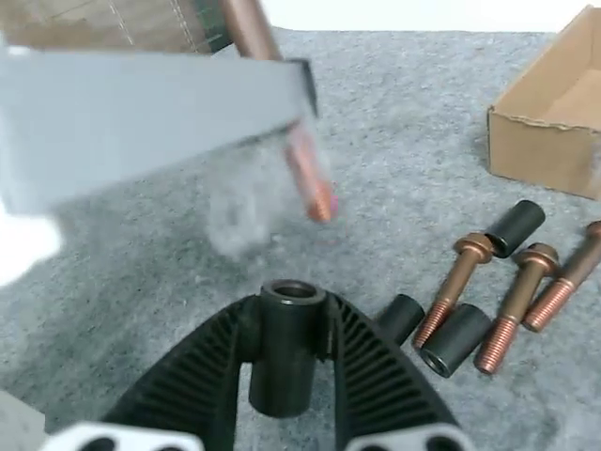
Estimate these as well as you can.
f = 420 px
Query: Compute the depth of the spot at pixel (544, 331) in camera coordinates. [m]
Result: That's 0.204 m.
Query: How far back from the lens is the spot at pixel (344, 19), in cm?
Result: The spot at pixel (344, 19) sits about 58.1 cm away.
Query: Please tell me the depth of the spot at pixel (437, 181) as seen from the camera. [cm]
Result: It's roughly 30.4 cm from the lens.
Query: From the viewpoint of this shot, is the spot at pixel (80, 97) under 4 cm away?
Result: nope
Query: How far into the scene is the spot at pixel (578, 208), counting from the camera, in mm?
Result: It's roughly 250 mm from the lens.
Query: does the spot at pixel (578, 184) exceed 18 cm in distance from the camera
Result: yep
